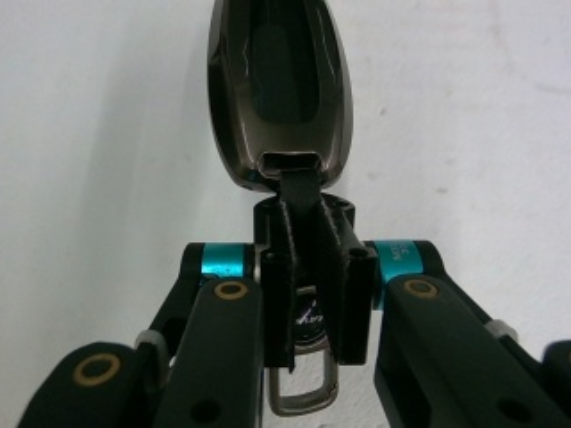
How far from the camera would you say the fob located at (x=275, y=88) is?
About 105 mm.
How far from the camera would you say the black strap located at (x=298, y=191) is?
About 95 mm.
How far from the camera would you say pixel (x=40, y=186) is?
About 149 mm.
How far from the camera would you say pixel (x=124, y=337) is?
About 142 mm.
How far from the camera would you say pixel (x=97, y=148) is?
About 156 mm.
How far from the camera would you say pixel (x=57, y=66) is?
About 160 mm.
